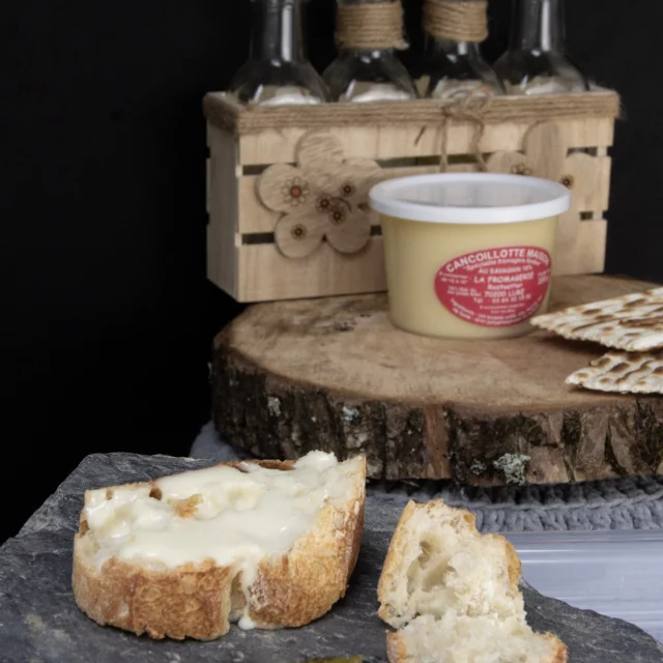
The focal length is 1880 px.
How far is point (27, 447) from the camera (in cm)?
106.3
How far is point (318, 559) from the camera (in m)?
0.65
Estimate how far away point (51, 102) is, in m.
1.00
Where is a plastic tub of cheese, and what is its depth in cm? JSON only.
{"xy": [467, 252], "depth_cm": 88.4}
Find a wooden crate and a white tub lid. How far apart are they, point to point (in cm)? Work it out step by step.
Wooden crate: pixel (394, 157), depth ≈ 96.5 cm
White tub lid: pixel (470, 198), depth ≈ 94.2 cm
Difference across the image ≈ 4.4 cm
Depth difference = 96.5 − 94.2 = 2.3 cm
Straight-line distance = √(difference across the image² + depth difference²) = √(4.4² + 2.3²) = 5.0 cm
